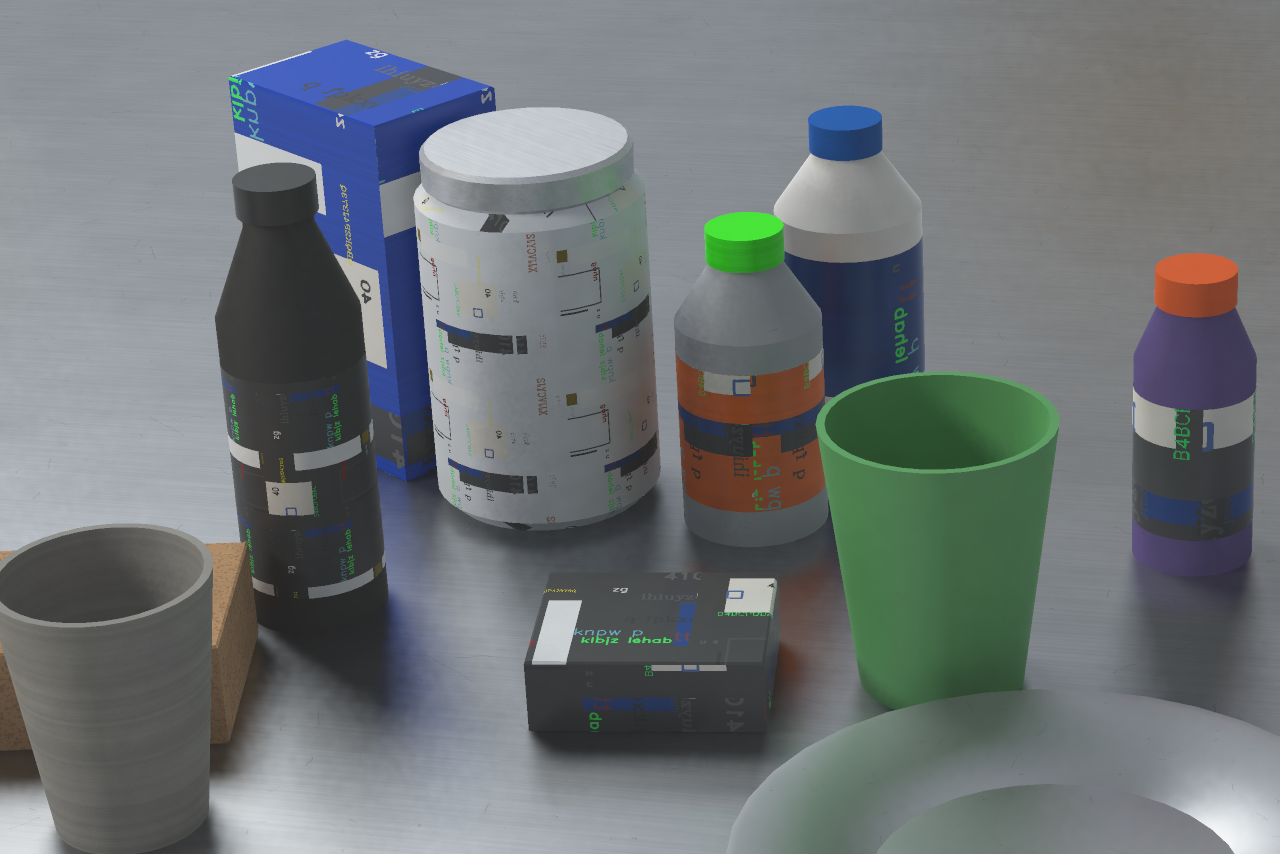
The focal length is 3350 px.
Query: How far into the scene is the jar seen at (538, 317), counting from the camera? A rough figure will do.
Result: About 4 ft
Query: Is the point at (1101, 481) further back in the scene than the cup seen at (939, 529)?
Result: Yes
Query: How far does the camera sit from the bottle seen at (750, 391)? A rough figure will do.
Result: About 4 ft
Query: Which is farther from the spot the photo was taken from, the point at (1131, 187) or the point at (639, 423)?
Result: The point at (1131, 187)
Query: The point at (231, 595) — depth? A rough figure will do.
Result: About 4 ft
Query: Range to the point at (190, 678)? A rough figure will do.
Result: About 4 ft
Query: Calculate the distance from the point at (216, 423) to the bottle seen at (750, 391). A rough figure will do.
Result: About 1 ft
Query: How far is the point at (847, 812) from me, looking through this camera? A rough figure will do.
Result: About 4 ft
